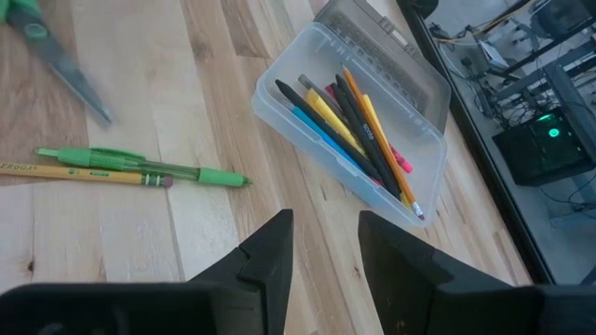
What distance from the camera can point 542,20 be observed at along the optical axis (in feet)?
9.366

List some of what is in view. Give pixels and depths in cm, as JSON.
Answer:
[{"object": "supply box", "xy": [363, 121], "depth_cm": 32.6}, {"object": "green pen", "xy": [140, 166], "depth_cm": 21.0}, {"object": "yellow pencil", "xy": [84, 172], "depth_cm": 19.2}]

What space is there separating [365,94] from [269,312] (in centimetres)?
32.3

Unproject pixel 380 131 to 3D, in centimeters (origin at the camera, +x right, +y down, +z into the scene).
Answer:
(9.0, -4.2, 32.9)

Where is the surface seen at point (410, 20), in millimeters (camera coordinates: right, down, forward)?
(200, -267, 534)

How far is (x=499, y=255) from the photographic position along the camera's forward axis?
1.320 feet

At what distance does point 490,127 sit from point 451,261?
2.934 m

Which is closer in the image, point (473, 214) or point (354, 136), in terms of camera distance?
point (354, 136)

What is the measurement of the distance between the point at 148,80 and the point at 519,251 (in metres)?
0.514

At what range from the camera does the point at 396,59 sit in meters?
0.439

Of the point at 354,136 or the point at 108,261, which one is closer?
the point at 108,261

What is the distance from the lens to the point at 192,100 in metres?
0.258

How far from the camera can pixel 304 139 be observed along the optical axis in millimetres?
274

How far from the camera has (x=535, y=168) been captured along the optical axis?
2279mm

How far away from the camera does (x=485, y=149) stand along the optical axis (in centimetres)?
46.1

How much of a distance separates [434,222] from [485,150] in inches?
7.29

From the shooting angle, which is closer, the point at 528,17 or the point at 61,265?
the point at 61,265

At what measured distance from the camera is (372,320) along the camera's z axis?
263 mm
